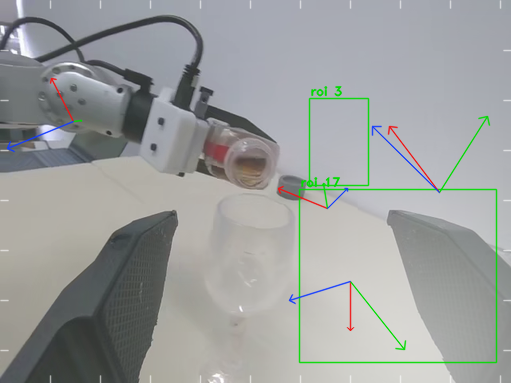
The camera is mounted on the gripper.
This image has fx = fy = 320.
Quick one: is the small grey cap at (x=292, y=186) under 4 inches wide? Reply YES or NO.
YES
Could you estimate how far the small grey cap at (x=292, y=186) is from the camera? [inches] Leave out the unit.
25.7
